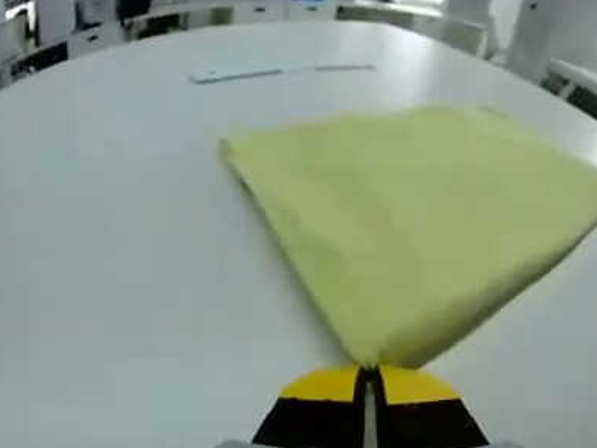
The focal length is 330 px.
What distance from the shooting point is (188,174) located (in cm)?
24.0

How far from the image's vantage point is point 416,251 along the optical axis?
6.84 inches

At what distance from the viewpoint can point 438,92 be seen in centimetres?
41.5

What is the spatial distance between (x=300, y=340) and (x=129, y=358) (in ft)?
0.272

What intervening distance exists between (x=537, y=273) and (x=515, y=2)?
457.9 centimetres

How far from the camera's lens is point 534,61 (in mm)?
3166

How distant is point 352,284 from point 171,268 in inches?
3.86

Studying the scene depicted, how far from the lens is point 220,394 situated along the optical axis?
0.122 metres

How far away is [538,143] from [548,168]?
6.3 centimetres

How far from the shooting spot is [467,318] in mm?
142

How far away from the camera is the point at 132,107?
1.176 ft

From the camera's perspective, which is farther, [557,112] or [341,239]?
[557,112]

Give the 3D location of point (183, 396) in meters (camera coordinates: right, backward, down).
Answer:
(-0.052, -0.121, 0.071)

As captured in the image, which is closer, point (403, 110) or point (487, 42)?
point (403, 110)

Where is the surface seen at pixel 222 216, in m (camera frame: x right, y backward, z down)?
(-0.048, -0.203, -0.005)

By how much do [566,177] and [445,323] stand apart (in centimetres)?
24.8

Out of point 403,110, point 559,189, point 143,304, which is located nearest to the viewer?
point 143,304

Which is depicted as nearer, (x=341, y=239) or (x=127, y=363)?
(x=127, y=363)

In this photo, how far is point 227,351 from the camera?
0.137 meters

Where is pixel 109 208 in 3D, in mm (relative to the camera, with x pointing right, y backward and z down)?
(-139, -211, -11)

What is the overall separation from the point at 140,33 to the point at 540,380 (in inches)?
95.24

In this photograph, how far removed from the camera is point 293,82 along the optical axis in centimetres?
41.2

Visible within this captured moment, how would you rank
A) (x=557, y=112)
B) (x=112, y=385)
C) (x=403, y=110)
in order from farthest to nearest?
(x=557, y=112) > (x=403, y=110) > (x=112, y=385)
